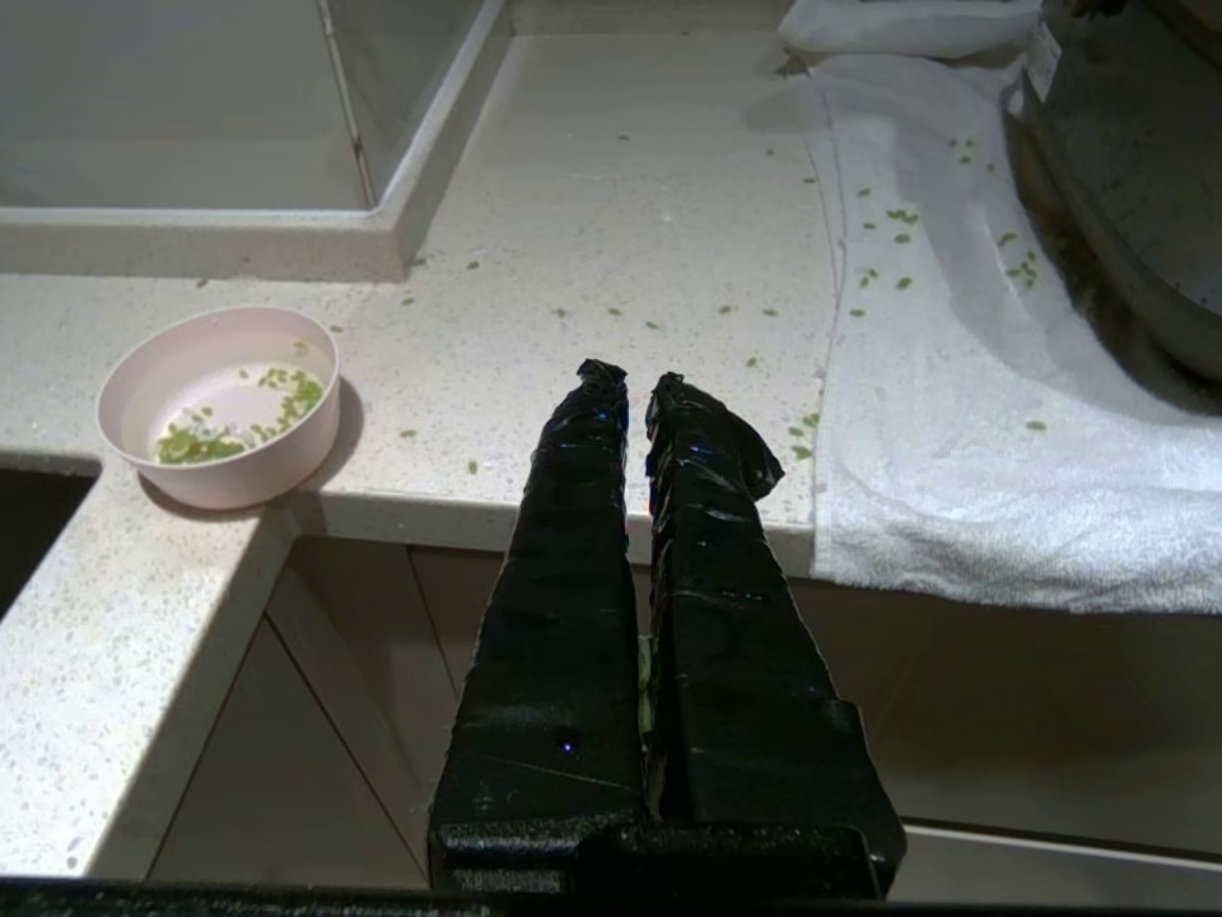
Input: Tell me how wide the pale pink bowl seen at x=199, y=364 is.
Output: 0.115 m
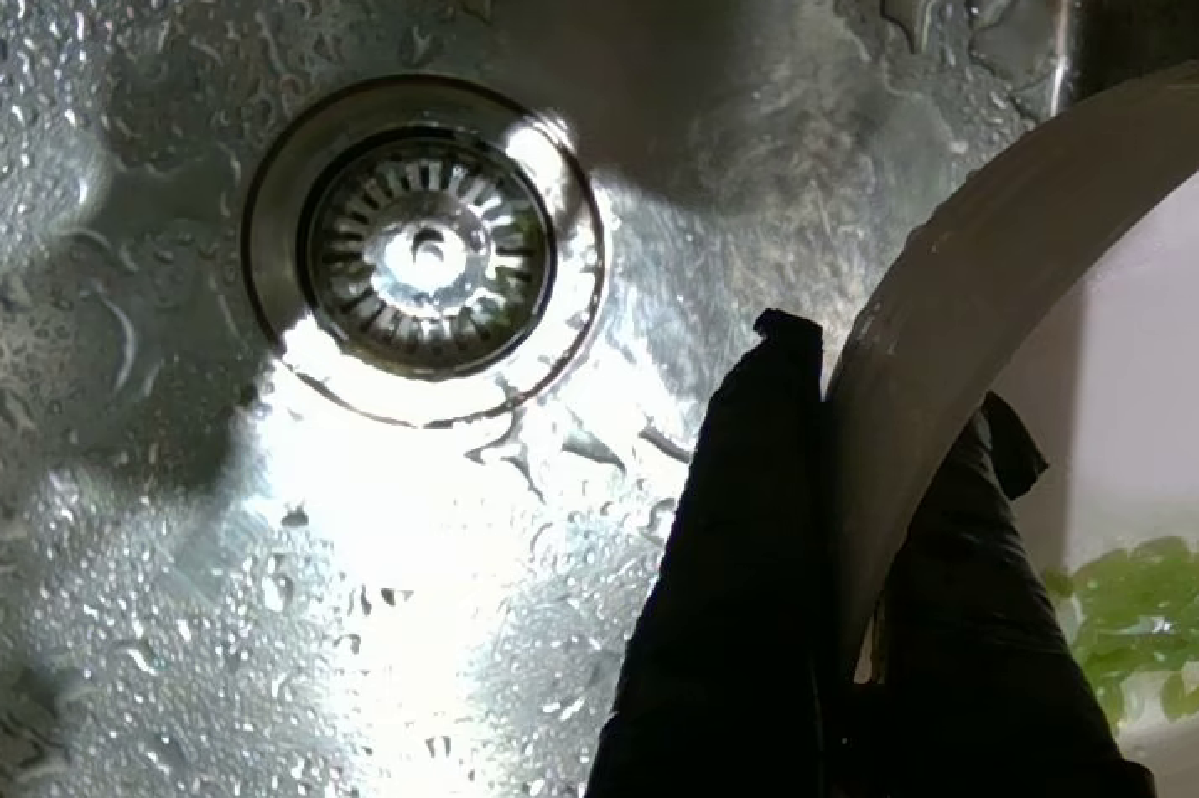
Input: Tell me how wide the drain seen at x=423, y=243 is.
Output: 0.122 m
